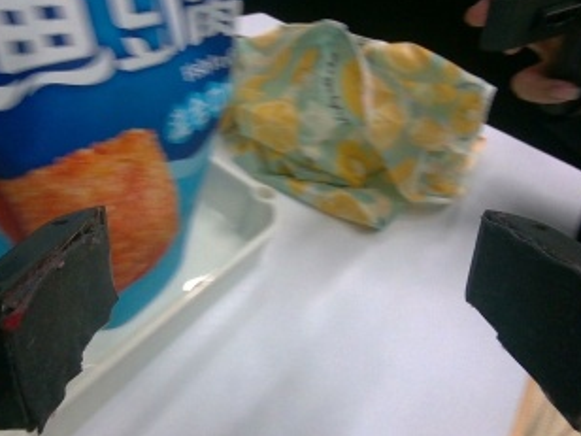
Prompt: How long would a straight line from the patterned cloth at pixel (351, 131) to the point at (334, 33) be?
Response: 64 millimeters.

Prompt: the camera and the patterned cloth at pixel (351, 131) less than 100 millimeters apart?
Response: No.

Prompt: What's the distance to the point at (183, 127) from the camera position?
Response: 172 millimeters.

